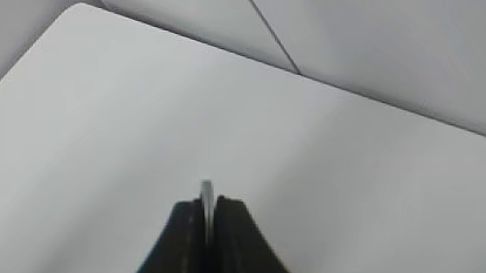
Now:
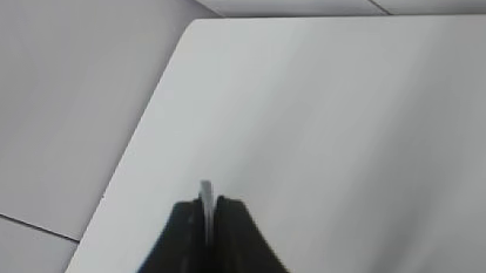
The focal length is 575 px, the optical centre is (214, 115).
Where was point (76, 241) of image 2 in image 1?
out of view
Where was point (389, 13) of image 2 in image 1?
[299, 72]
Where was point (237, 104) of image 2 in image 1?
[120, 109]
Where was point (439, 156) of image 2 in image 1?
[331, 218]
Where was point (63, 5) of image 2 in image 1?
out of view
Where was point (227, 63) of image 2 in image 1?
[113, 63]
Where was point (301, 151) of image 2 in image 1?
[188, 177]
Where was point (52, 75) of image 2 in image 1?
out of view
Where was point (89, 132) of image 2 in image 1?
out of view
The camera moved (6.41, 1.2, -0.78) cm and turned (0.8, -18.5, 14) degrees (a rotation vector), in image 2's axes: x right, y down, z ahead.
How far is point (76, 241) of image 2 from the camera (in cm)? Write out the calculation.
Match in image 1: out of view, so can't triangulate
Estimated depth ≈ 76.6 cm
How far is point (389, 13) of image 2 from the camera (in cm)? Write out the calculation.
Match in image 1: (299, 72)
Lens distortion: small
Without the rotation = (299, 72) rotated by (-0.8, 18.5, -14) degrees = (489, 30)
Disparity in x = 489 - 389 = 100 px
Pixels from centre = 489 - 214 = 275 px
Depth = (focal length · move right - pixels from centre · move ahead) / disparity = (575 · 6.41 - 275 · (-0.78)) / 100 = (3685.75 - (-214.5)) / 100 = 3900.25 / 100 = 39.0 cm
